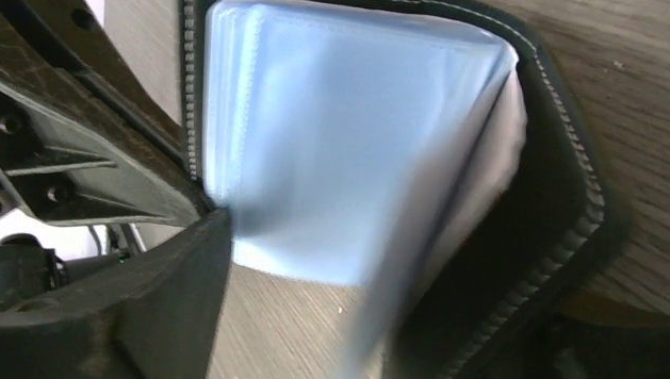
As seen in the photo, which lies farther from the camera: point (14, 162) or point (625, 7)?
Point (14, 162)
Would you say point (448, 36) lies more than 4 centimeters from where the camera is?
Yes
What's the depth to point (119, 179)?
Approx. 15.2 centimeters
